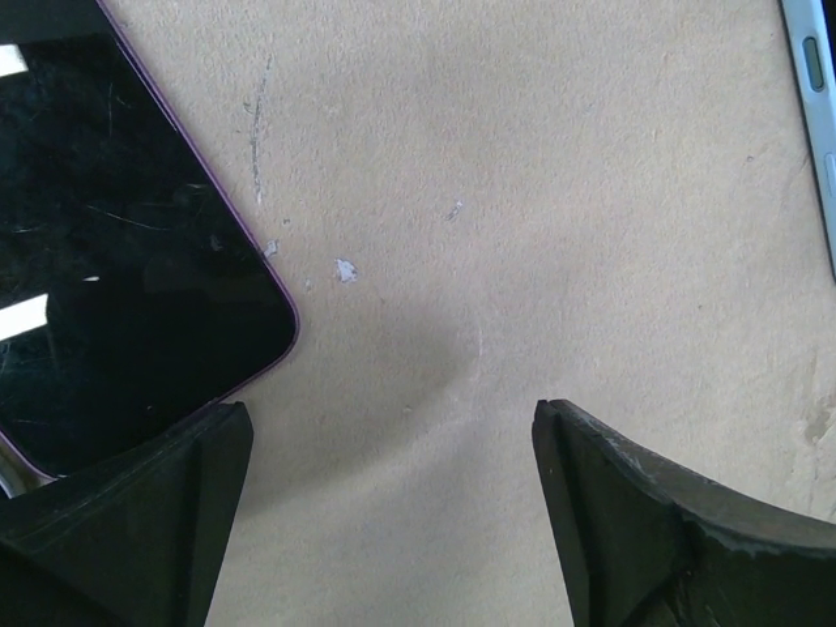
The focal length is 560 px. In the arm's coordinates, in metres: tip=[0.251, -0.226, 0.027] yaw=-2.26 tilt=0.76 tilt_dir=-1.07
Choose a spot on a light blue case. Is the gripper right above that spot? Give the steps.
Light blue case: at (801, 29)
Where the gripper would land: (376, 396)
Error right in the picture: about 0.147 m
Error up in the picture: about 0.119 m
Picture right, in the arm's axes = (cos(yaw), sin(yaw)) = (cos(-2.26), sin(-2.26)) = (-0.636, -0.772)
Picture up, in the arm's axes = (-sin(yaw), cos(yaw)) = (0.772, -0.636)
Move = error right * picture right + error up * picture up = 0.147 * (-0.636, -0.772) + 0.119 * (0.772, -0.636) = (-0.002, -0.189) m
Target = tip + move = (0.251, -0.226) + (-0.002, -0.189) = (0.249, -0.415) m
Distance to move = sqrt((-0.002)^2 + (-0.189)^2) = 0.189 m
Lined up (within 0.02 m)? 0.189 >= 0.02, so no
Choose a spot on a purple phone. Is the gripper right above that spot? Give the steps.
Purple phone: at (79, 307)
Where the gripper would land: (376, 396)
Error right in the picture: about -0.073 m
Error up in the picture: about 0.029 m
Picture right, in the arm's axes = (cos(yaw), sin(yaw)) = (cos(-2.26), sin(-2.26)) = (-0.636, -0.772)
Picture up, in the arm's axes = (-sin(yaw), cos(yaw)) = (0.772, -0.636)
Move = error right * picture right + error up * picture up = -0.073 * (-0.636, -0.772) + 0.029 * (0.772, -0.636) = (0.069, 0.038) m
Target = tip + move = (0.251, -0.226) + (0.069, 0.038) = (0.320, -0.188) m
Distance to move = sqrt(0.069^2 + 0.038^2) = 0.079 m
Lined up (within 0.02 m)? 0.079 >= 0.02, so no
